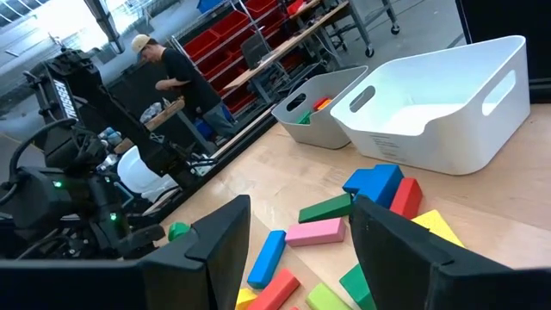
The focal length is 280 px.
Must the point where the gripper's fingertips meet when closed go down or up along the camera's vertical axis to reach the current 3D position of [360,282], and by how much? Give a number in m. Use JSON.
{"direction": "down", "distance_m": 0.086}

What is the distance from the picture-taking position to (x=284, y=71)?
3520 millimetres

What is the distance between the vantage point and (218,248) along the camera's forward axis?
64 mm

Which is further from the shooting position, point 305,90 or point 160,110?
point 160,110

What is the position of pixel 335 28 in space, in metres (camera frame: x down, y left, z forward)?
(-1.825, -0.826, 3.934)

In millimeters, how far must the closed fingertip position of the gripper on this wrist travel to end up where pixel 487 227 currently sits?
214

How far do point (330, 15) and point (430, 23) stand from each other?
45.82 inches

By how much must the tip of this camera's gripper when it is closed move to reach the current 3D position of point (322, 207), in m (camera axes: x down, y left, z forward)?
(0.046, -0.049, 0.257)

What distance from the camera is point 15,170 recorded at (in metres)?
0.355

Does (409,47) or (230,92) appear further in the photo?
(230,92)

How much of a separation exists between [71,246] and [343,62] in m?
3.913

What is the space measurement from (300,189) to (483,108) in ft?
0.879

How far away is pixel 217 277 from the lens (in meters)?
0.064

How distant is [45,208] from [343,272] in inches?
14.09

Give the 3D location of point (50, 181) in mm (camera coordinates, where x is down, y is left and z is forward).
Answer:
(30, 291, 354)

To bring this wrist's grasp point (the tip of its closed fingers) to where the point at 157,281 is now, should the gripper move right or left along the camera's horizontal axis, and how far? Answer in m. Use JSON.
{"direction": "left", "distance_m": 0.026}

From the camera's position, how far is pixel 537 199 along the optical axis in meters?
0.229

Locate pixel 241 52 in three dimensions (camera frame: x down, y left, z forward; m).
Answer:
(-1.426, 0.480, 3.759)

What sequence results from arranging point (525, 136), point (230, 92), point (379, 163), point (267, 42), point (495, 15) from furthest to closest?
point (267, 42)
point (230, 92)
point (495, 15)
point (379, 163)
point (525, 136)

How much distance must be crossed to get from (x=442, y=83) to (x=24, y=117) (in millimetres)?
5051

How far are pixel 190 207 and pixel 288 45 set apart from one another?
9.823 ft

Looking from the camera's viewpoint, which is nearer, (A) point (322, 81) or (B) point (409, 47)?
(A) point (322, 81)

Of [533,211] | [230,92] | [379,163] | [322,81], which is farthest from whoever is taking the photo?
[230,92]

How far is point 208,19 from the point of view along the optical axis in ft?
13.614

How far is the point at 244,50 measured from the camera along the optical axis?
3.412m

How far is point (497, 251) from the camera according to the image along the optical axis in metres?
0.216

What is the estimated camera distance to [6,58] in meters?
3.398
